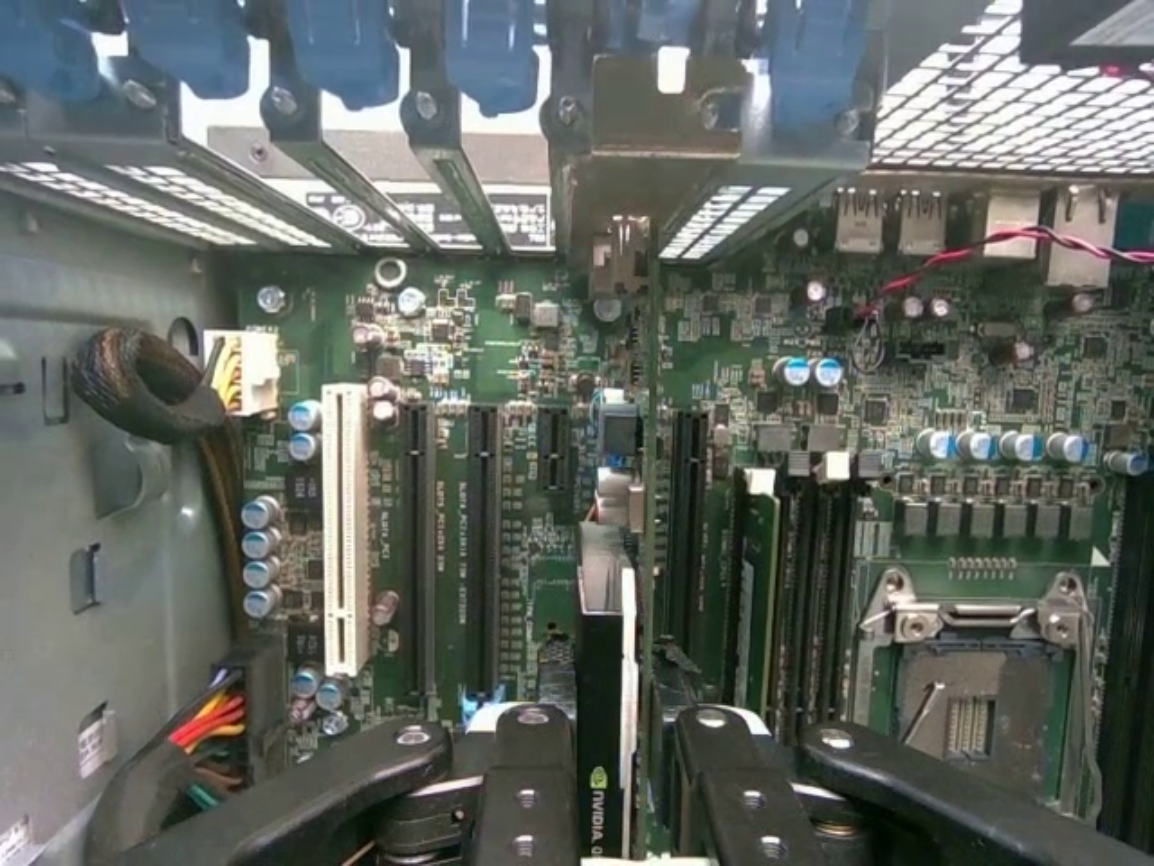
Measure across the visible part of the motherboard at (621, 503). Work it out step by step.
True size ≈ 27.2 cm
Edge pixels: (246, 478), (1115, 538)
Size in the image = √((1115 - 246)² + (538 - 478)²) = 871 px
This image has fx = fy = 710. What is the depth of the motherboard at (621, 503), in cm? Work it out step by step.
Depth = focal length × true size / size in the image = 710 × 27.2 / 871 = 22.2 cm
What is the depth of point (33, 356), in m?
0.141
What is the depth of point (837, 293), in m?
0.210
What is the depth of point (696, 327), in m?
0.214
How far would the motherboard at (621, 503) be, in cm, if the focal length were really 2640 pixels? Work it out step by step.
Depth = focal length × true size / size in the image = 2640 × 27.2 / 871 = 82.4 cm
